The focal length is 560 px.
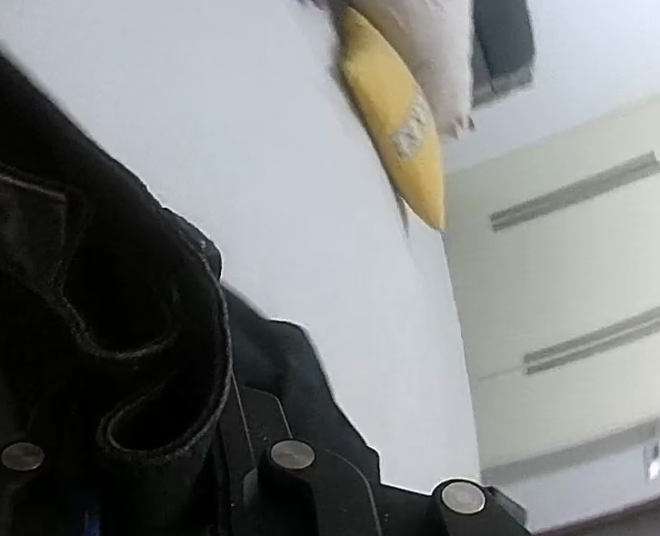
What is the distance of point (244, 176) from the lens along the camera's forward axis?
1.475 ft

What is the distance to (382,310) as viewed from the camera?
2.547 ft

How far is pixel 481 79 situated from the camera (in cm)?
246.6

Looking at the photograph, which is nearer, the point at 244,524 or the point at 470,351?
the point at 244,524

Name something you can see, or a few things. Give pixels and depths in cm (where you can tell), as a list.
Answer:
- black pants (83, 272)
- yellow cushion (396, 127): 107.7 cm

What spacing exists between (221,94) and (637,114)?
10.254 ft

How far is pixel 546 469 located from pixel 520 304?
35.75 inches

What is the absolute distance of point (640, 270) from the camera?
2.532m

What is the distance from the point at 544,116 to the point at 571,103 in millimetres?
179

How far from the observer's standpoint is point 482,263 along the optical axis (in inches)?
114.51

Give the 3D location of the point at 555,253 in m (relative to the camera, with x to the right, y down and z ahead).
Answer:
(1.181, -0.049, 2.756)

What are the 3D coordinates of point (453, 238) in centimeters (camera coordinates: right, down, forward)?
(68.4, -14.7, 304.3)

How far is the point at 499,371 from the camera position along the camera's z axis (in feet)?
8.604

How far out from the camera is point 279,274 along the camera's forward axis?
46.3cm

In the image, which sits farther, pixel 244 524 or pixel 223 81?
pixel 223 81

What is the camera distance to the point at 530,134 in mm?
2995

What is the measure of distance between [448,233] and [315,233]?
2577mm

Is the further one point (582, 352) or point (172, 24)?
point (582, 352)
